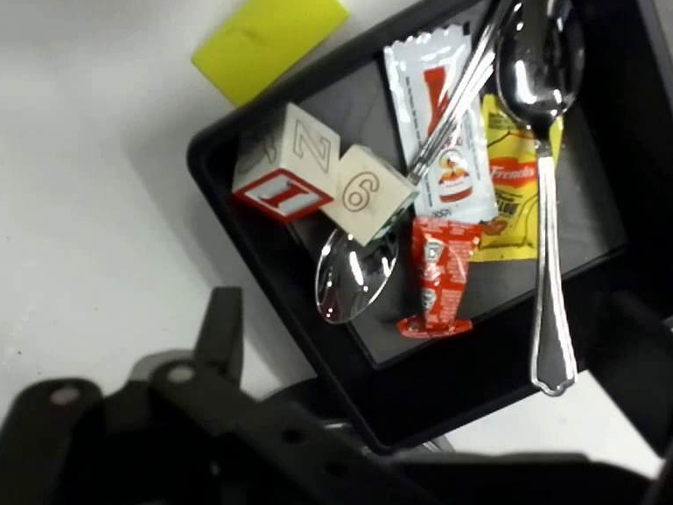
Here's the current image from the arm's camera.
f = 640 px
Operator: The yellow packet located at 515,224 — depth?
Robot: 11.8 in
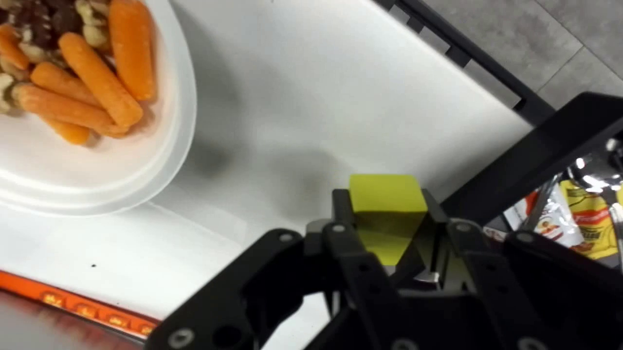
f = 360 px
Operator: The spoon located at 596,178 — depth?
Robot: 8.6 in
